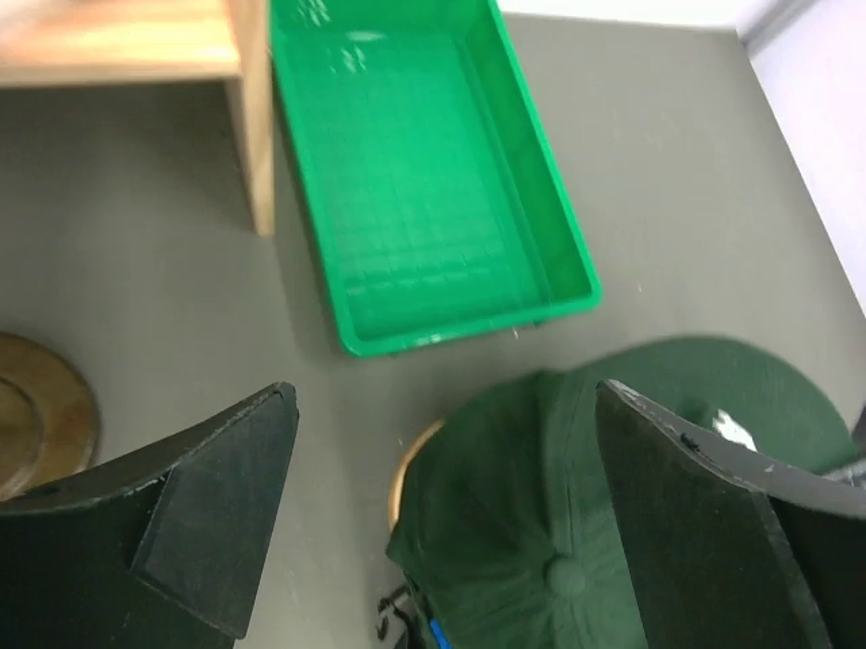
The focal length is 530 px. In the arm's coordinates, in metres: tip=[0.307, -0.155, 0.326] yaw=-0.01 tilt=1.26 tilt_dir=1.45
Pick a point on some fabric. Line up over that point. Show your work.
Fabric: at (506, 546)
Where the gripper would land: (321, 480)
Offset right in the picture ≈ 0.060 m
Offset up in the picture ≈ -0.043 m
Picture right, in the arm's axes = (cos(yaw), sin(yaw)) = (cos(-0.01), sin(-0.01)) = (1.000, -0.010)
Picture up, in the arm's axes = (-sin(yaw), cos(yaw)) = (0.010, 1.000)
Move = offset right * picture right + offset up * picture up = 0.060 * (1.000, -0.010) + (-0.043) * (0.010, 1.000) = (0.060, -0.044) m
Target = tip + move = (0.307, -0.155) + (0.060, -0.044) = (0.367, -0.199) m
Distance to move = sqrt(0.060^2 + (-0.044)^2) = 0.074 m
Lined up before the move (within 0.02 m)? 0.074 >= 0.02, so no
